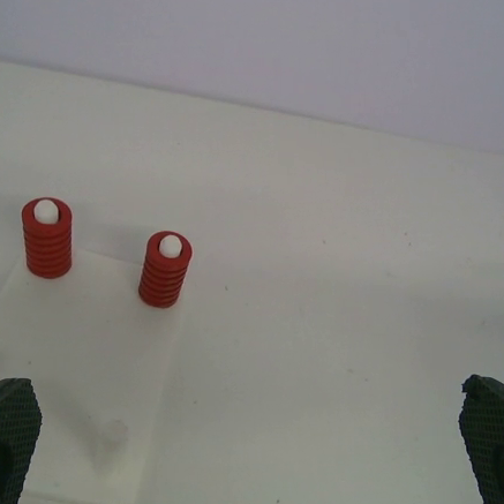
the large red spring near x=47, y=233 lateral side relative to the gripper ... left
lateral gap from the fingertips to the white base plate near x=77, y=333 ... 11 cm left
sensor-to-white base plate distance ... 30 cm
fingers to the large red spring near x=47, y=233 forward along the gripper's axis ... 18 cm
